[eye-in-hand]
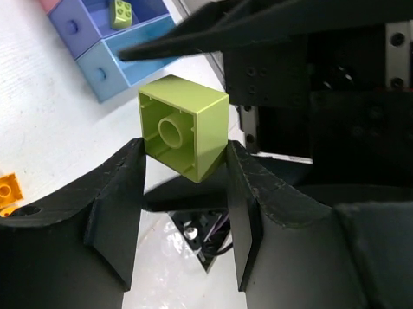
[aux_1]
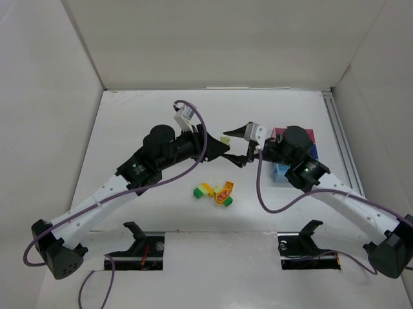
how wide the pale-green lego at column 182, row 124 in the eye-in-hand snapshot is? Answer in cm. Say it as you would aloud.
four centimetres
